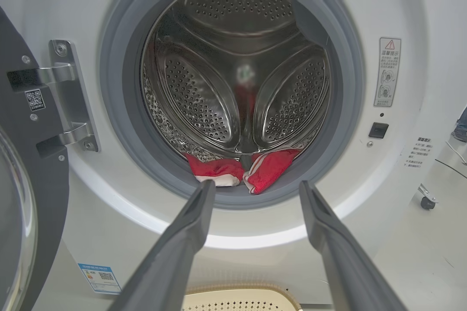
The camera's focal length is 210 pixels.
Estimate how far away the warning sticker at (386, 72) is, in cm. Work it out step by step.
Real size: about 7.6 cm
Endpoints: (384, 106), (390, 38)
Apparent size = sqrt((390 - 384)^2 + (106 - 38)^2) = 68 px
Distance = focal length * real size / apparent size = 210 * 7.6 / 68 = 23.5 cm
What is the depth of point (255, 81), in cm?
54.3
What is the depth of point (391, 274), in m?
0.611
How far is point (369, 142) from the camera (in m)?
0.288
